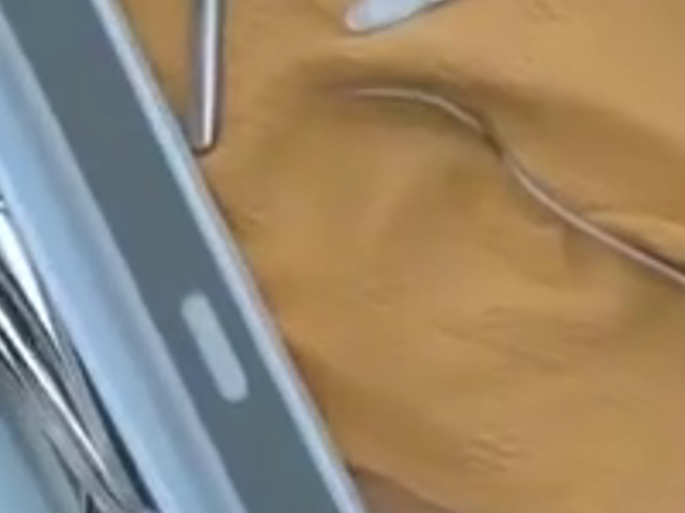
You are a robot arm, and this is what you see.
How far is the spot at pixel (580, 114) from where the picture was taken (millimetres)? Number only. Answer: 382
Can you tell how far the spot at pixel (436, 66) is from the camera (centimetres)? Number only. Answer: 39.7
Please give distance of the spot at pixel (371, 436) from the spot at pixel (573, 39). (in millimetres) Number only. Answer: 156
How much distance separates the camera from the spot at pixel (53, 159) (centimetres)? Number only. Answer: 42.9
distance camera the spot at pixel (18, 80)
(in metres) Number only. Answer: 0.438
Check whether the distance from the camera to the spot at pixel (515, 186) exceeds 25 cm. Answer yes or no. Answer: Yes.
